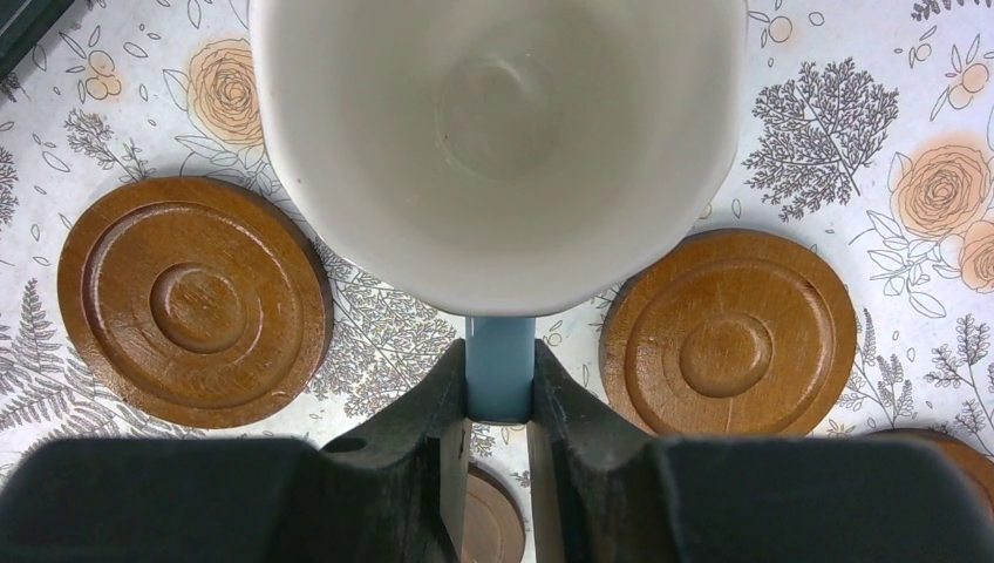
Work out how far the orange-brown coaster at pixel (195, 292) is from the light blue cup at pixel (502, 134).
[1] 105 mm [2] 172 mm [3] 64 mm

2

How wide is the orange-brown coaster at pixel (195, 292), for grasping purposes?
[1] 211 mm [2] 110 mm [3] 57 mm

2

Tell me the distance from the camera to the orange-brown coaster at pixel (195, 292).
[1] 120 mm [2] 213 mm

2

